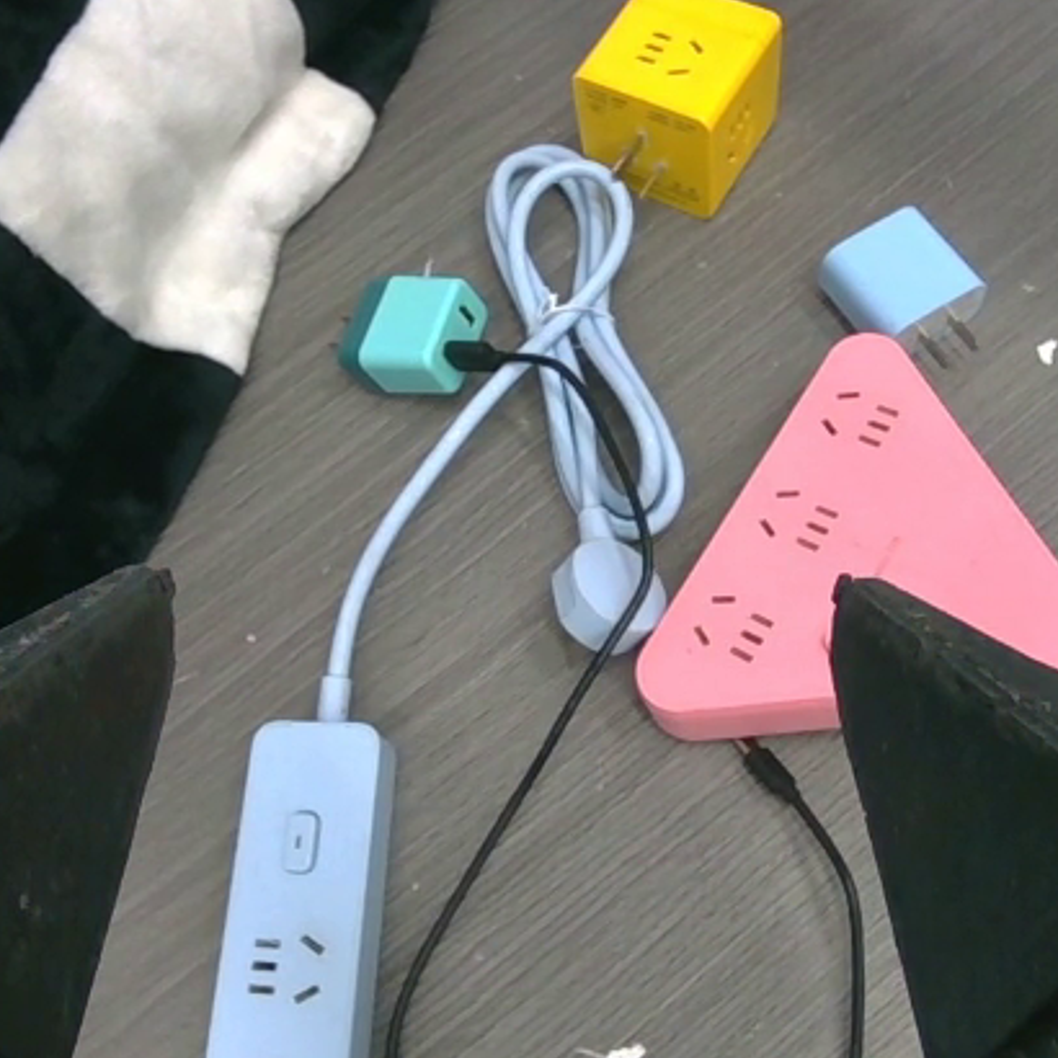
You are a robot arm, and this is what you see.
**Question:** Where would the pink power strip land, bottom or top, once the image is given a quarter-turn clockwise?
**Answer:** bottom

**Question:** Numbering the items starting from the image's right edge, which gets number 1, the yellow cube socket or the pink power strip?
**Answer:** the pink power strip

**Question:** If this image were projected onto a thin translucent screen, which side of the teal charger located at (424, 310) would the yellow cube socket seem to be on, right or left, to someone standing beside the projector?
**Answer:** right

